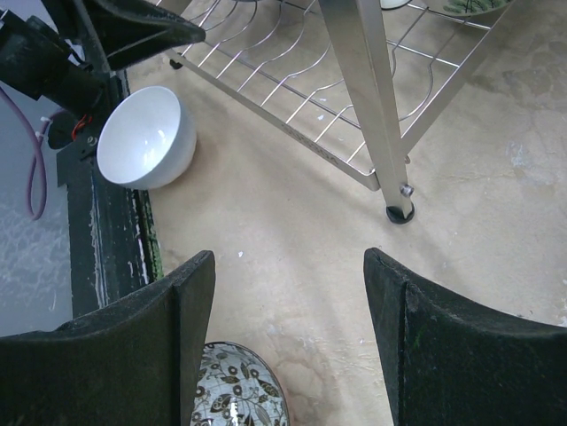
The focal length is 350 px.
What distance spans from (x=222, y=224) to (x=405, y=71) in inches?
9.56

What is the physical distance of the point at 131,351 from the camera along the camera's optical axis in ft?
0.24

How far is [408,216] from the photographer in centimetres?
29.6

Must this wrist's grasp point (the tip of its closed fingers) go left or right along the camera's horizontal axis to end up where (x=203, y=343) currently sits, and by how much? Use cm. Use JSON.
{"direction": "left", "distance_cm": 3.1}

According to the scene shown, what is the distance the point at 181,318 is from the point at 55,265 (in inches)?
17.40

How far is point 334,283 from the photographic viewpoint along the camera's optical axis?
306 millimetres

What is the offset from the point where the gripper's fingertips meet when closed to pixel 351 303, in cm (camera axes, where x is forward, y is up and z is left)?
(14.6, -5.6, -5.4)

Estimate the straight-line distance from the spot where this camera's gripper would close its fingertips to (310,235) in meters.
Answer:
0.18

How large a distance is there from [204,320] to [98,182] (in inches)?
16.40

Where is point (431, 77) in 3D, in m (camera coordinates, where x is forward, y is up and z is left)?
(0.328, 0.133, -0.135)

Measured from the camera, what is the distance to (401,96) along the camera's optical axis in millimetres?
337

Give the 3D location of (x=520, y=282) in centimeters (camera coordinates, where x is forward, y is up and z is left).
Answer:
(25.2, -4.7, -16.9)

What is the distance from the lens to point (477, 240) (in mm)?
271

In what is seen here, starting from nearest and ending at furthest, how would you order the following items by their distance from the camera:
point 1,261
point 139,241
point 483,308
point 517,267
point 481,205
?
point 483,308
point 517,267
point 481,205
point 139,241
point 1,261

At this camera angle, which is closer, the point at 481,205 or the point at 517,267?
the point at 517,267

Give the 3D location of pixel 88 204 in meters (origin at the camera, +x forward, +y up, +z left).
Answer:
(0.463, 0.018, 0.270)

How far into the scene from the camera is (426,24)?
13.77 inches

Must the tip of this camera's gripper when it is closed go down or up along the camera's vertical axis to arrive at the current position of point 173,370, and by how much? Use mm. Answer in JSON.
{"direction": "down", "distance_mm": 28}

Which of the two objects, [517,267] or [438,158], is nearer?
[517,267]

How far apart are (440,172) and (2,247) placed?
604 mm

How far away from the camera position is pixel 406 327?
95 mm

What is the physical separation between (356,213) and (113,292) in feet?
0.95

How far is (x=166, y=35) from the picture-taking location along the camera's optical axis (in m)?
0.25

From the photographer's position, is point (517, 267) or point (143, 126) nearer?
point (517, 267)

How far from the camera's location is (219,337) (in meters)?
0.34

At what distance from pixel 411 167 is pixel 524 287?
0.13 m

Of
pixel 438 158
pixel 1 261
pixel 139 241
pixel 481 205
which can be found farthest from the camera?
pixel 1 261
